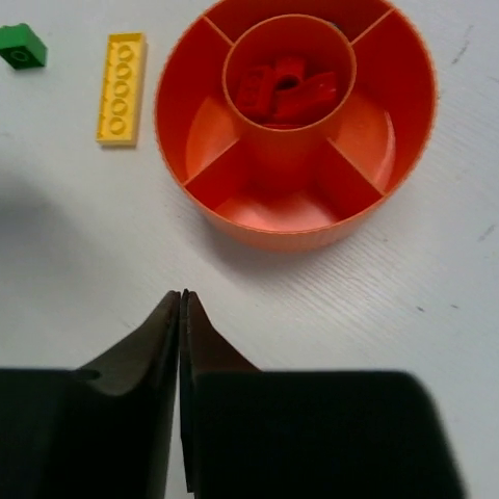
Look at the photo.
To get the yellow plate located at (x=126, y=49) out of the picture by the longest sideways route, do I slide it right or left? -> right
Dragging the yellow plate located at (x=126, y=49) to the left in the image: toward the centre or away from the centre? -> away from the centre
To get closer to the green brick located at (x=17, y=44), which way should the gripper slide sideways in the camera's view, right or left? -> left
